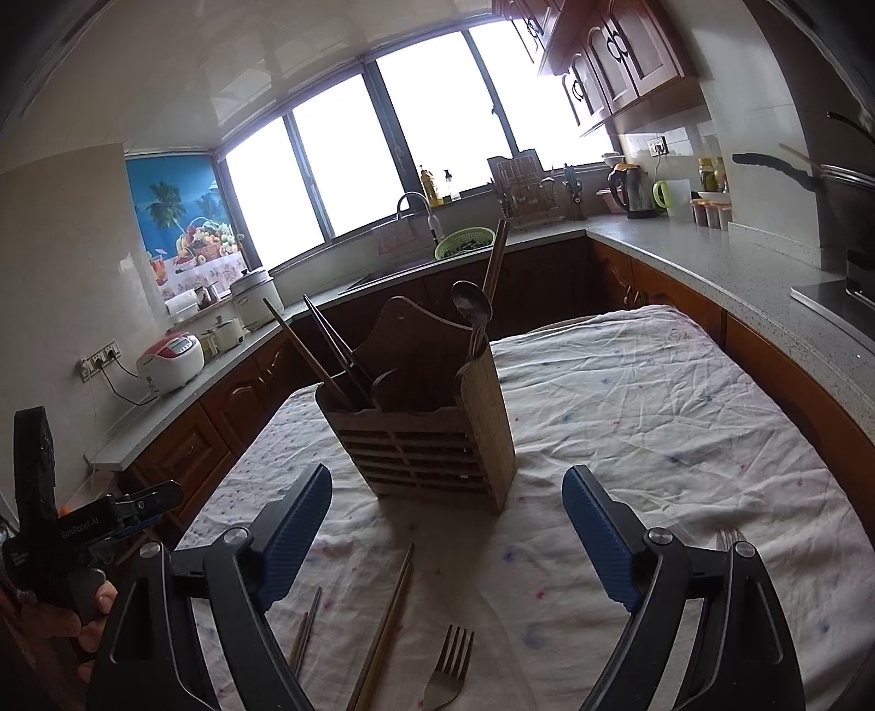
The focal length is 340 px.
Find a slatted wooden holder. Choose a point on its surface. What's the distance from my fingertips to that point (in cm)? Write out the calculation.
Where the fingertips would meet: pixel (447, 468), depth ~ 12.9 cm
Slatted wooden holder: pixel (436, 440), depth ~ 25.5 cm
Ahead = object depth - fingertip depth = 25.5 - 12.9 = 12.6 cm
Right of the fingertips ~ -0.8 cm
Down from the fingertips ~ 1.3 cm
Straight-line distance = sqrt(ahead**2 + right**2 + down**2) = sqrt(12.6**2 + (-0.8)**2 + 1.3**2) = 12.7 cm
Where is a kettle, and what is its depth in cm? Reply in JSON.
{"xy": [630, 186], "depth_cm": 109.2}
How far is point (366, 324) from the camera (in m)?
1.53
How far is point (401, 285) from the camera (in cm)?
141.0
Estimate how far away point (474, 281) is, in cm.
135.8
